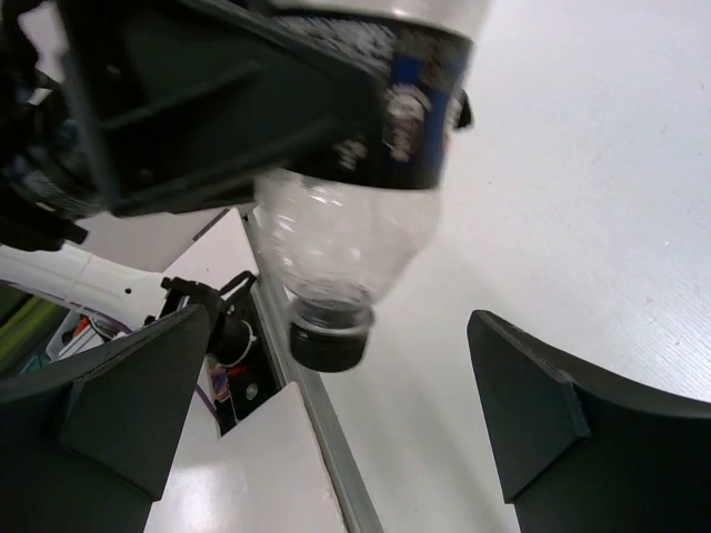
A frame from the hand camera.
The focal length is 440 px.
Which has the lower depth value, pixel (648, 249) or pixel (170, 101)? Answer: Pixel (170, 101).
Which has more distance from the camera: pixel (498, 265) or pixel (234, 255)? Answer: Pixel (234, 255).
Checking: how far is pixel (399, 307) from my camera right now, in centimetres? Round it. Spell it out. Answer: Fifty-one centimetres.
Looking at this photo, is pixel (124, 468) farther from the camera than pixel (8, 335)? Answer: No.
